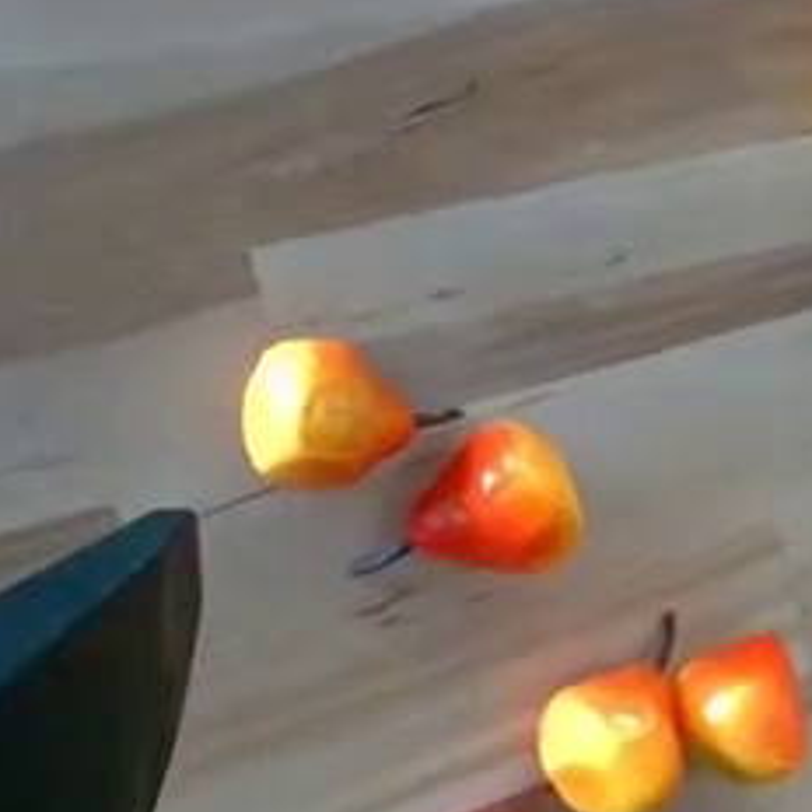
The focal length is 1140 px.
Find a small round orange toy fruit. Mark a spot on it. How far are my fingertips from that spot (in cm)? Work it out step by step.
Where the fingertips would meet: pixel (549, 571), depth ≈ 11.0 cm
Small round orange toy fruit: pixel (334, 421), depth ≈ 21.4 cm
Ahead = object depth − fingertip depth = 21.4 − 11.0 = 10.4 cm
Right of the fingertips ≈ -3.1 cm
Down from the fingertips ≈ -1.0 cm
Straight-line distance = √(ahead² + right² + down²) = √(10.4² + (-3.1)² + (-1.0)²) = 10.9 cm
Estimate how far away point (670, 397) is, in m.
0.272
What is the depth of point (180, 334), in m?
0.233
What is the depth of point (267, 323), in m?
0.239
